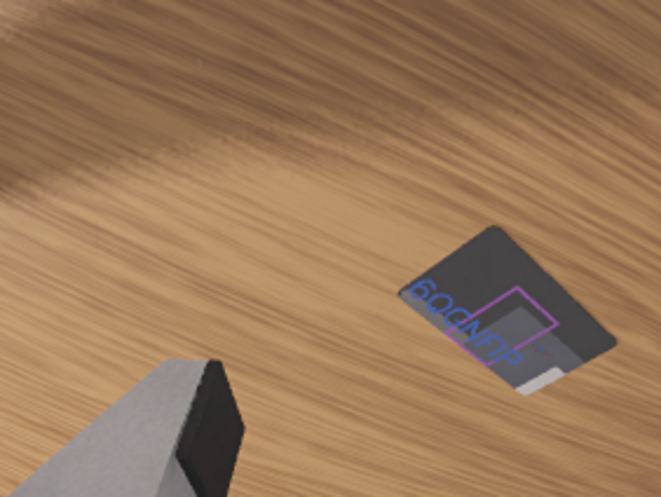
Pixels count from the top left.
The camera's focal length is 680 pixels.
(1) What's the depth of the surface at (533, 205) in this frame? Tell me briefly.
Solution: The range from the camera to the surface at (533, 205) is 24.0 cm.
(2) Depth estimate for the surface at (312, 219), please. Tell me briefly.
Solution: Measured from the camera, the surface at (312, 219) is 26.2 cm away.
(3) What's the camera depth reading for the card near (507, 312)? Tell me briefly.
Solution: The card near (507, 312) appears at a camera distance of 27.3 cm.
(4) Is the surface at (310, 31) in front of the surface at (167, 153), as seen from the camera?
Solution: Yes
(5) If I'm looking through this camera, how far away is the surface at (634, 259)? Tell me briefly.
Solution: The surface at (634, 259) appears at a camera distance of 24.5 cm.
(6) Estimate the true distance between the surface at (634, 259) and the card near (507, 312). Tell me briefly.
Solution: The straight-line distance between the surface at (634, 259) and the card near (507, 312) is 5.7 cm.
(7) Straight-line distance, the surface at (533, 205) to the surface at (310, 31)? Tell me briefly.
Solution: The distance separating the surface at (533, 205) and the surface at (310, 31) is roughly 10.1 cm.
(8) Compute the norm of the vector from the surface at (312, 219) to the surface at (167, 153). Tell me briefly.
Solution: The surface at (312, 219) and the surface at (167, 153) are 6.2 cm apart.
